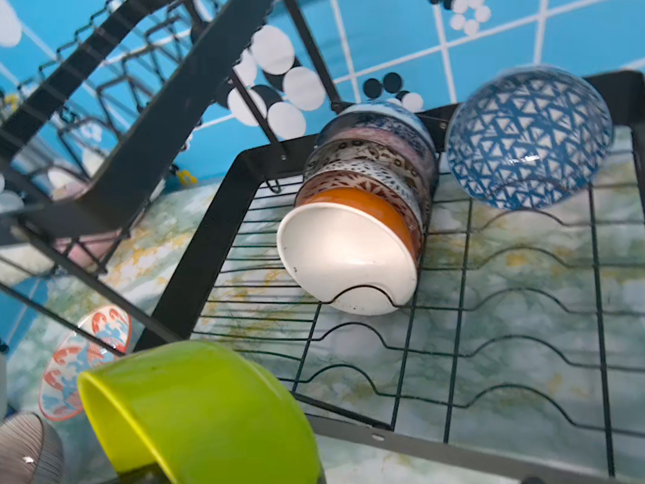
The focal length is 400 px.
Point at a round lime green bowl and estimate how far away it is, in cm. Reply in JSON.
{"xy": [186, 408], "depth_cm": 12.7}
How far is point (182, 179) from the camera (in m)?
0.681
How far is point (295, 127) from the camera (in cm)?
56.3
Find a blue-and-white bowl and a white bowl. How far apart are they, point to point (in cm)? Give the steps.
Blue-and-white bowl: at (529, 132), depth ≈ 33.1 cm
White bowl: at (338, 249), depth ≈ 36.4 cm
Difference across the image ≈ 17.9 cm
Depth difference = 36.4 - 33.1 = 3.3 cm
Distance = √(difference across the image² + depth difference²) = √(17.9² + 3.3²) = 18.2 cm
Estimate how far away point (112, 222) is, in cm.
14.8
